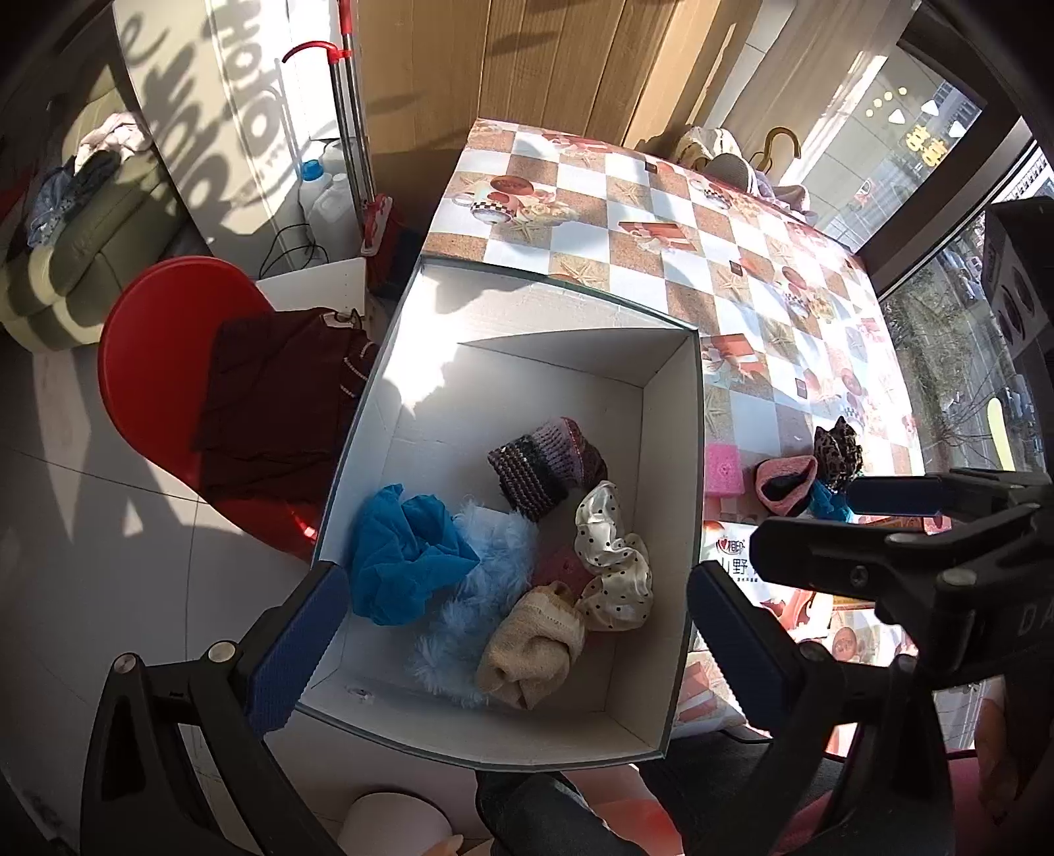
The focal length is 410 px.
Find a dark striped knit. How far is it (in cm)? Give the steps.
Pixel: (547, 461)
Opposite edges: (502, 493), (587, 441)
Apparent size = √((587 - 502)² + (493 - 441)²) = 100 px
True size ≈ 6.8 cm
Distance from the camera = focal length · true size / apparent size = 410 · 6.8 / 100 = 27.9 cm
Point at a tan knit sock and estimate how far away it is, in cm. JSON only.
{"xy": [527, 652], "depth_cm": 21.0}
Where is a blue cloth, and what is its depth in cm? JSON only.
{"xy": [402, 560], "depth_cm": 21.0}
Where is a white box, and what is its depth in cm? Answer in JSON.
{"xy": [669, 461], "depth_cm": 27.5}
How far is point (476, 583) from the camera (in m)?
0.242
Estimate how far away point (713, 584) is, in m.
0.094
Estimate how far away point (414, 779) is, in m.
0.633
